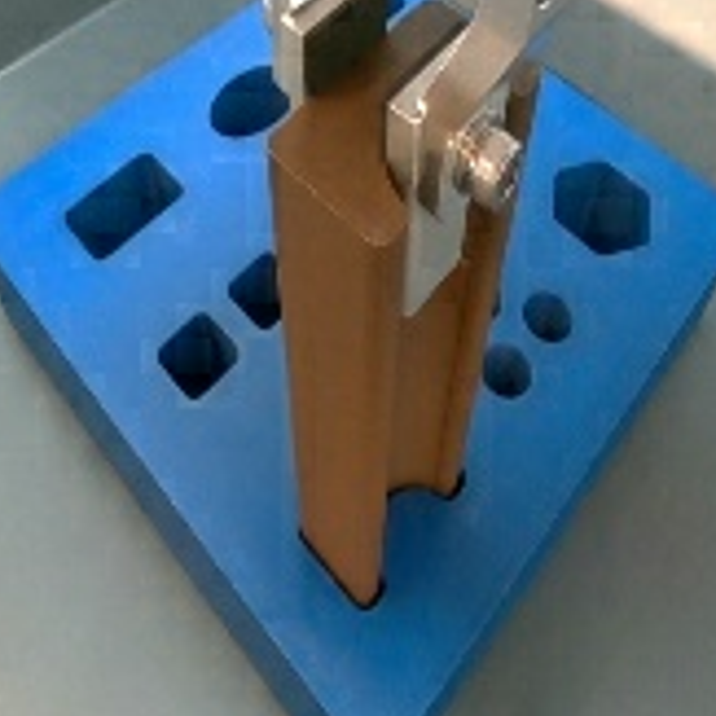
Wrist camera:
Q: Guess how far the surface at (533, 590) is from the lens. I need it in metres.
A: 0.259m
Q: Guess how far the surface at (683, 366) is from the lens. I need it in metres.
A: 0.310m
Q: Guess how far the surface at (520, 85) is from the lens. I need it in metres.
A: 0.130m
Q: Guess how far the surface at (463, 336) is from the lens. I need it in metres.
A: 0.169m
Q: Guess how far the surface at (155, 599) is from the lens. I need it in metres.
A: 0.252m
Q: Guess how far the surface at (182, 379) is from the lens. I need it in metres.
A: 0.260m
